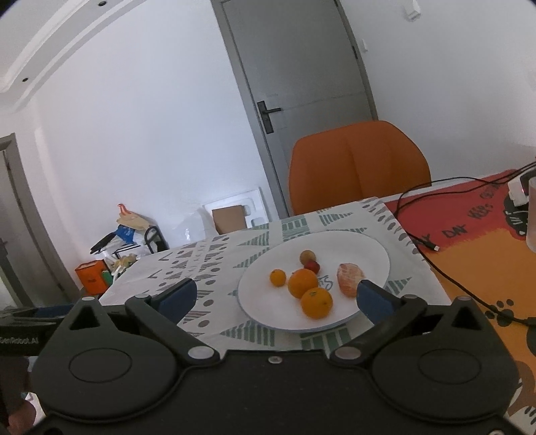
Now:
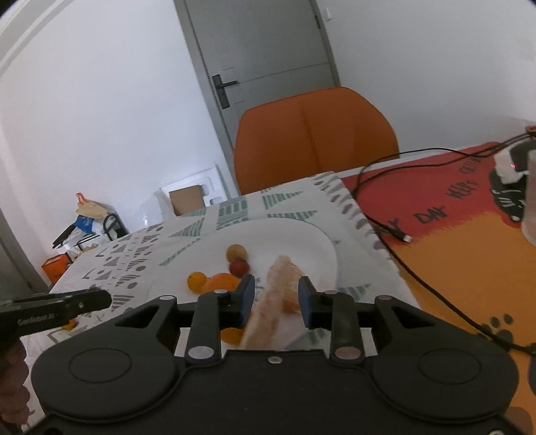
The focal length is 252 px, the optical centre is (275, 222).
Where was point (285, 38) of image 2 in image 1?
[325, 68]
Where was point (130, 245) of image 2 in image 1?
[197, 251]
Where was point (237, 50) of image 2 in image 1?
[280, 78]
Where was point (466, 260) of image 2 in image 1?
[480, 263]
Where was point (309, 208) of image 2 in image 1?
[360, 226]
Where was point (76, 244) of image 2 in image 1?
[114, 253]
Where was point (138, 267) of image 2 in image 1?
[213, 268]
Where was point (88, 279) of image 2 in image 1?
[155, 278]
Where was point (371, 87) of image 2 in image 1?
[405, 117]
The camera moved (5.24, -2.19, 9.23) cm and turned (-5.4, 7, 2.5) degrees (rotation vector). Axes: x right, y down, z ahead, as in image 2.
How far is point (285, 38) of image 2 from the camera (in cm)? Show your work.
Same point in image 1: (325, 68)
Lens distortion: too large to triangulate
Depth by eye: about 130.5 cm
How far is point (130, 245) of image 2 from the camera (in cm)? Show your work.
Same point in image 1: (197, 251)
Lens distortion: too large to triangulate
Depth by eye: about 47.1 cm
